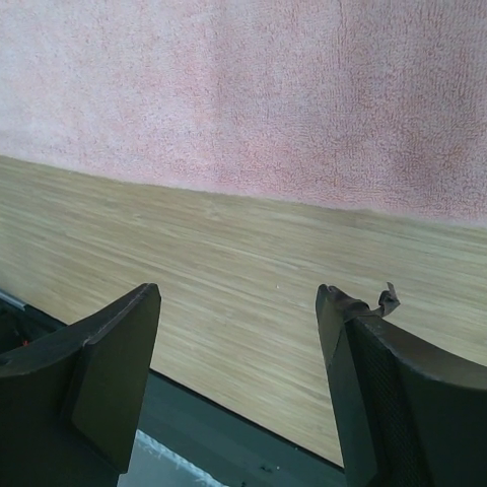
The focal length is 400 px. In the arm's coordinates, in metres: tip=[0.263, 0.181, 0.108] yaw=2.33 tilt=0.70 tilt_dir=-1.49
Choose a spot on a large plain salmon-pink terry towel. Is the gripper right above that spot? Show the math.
Large plain salmon-pink terry towel: at (421, 109)
Spot straight below the gripper: (333, 212)
Error right in the image ~ 0.036 m
Error up in the image ~ 0.058 m
Image right, in the arm's axes = (cos(yaw), sin(yaw)) = (cos(2.33), sin(2.33)) = (-0.688, 0.725)
Image up, in the arm's axes = (-sin(yaw), cos(yaw)) = (-0.725, -0.688)
Move = error right * image right + error up * image up = 0.036 * (-0.688, 0.725) + 0.058 * (-0.725, -0.688) = (-0.067, -0.014) m
New position = tip + move = (0.263, 0.181) + (-0.067, -0.014) = (0.196, 0.167) m
Distance to move = sqrt((-0.067)**2 + (-0.014)**2) = 0.068 m
Lined up (within 0.02 m)? 0.068 >= 0.02, so no
